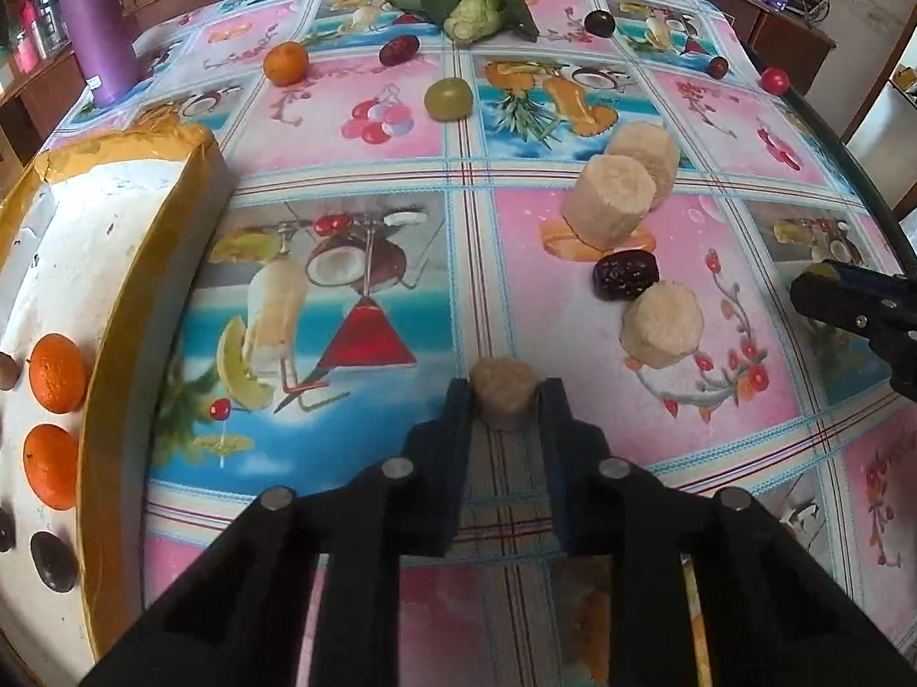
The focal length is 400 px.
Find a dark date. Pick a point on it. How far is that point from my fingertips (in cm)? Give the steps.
Where the fingertips would meet: at (502, 392), depth ≈ 13.1 cm
Dark date: at (625, 277), depth ≈ 14.4 cm
Ahead = object depth - fingertip depth = 14.4 - 13.1 = 1.3 cm
Right of the fingertips ≈ 4.5 cm
Down from the fingertips ≈ -3.9 cm
Distance = √(ahead² + right² + down²) = √(1.3² + 4.5² + (-3.9)²) = 6.1 cm
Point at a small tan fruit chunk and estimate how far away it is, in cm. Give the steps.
Location: (502, 385)
Edge pixels: (504, 358), (504, 429)
Apparent span = 429 - 358 = 71 px
Physical span ≈ 2.3 cm
Depth = focal length × physical span / apparent span = 400 × 2.3 / 71 = 13.0 cm
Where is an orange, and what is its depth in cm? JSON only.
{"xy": [286, 63], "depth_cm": 20.6}
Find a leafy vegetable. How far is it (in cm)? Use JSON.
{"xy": [469, 4], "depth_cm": 24.0}
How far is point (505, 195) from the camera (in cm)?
17.8
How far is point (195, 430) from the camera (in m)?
0.107
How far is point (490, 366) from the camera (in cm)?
12.3
